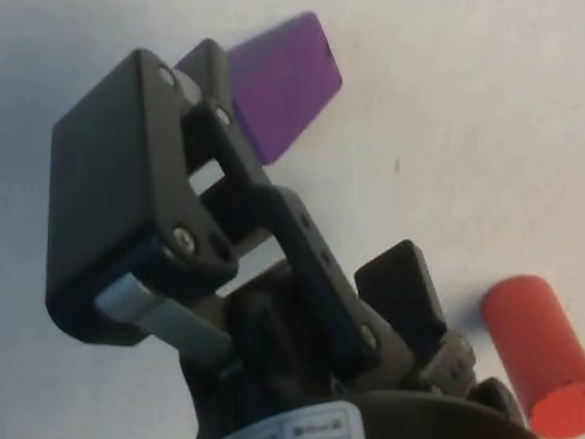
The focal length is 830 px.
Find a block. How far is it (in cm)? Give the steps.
Pixel: (286, 85)
Edges: (261, 34), (307, 126)
Apparent span = √((307 − 261)² + (126 − 34)²) = 103 px
Actual span ≈ 3.2 cm
Distance from the camera = focal length × actual span / apparent span = 830 × 3.2 / 103 = 25.8 cm
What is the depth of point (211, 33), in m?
0.26
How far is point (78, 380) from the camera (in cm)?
36.0
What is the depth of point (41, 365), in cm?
35.4
